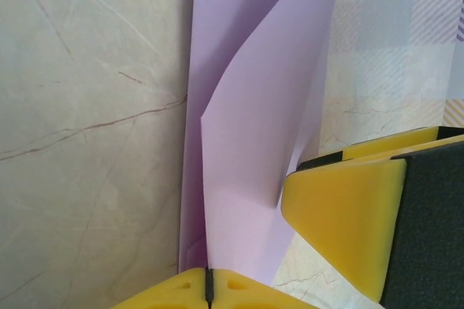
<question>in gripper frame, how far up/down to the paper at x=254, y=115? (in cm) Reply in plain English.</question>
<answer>The TCP, moving up or down in gripper coordinates to center on the paper at x=254, y=115, needs to go 4.0 cm up.</answer>
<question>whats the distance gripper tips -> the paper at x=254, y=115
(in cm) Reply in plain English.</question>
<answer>Measured from the fingertips, the paper at x=254, y=115 is 6.3 cm away.</answer>
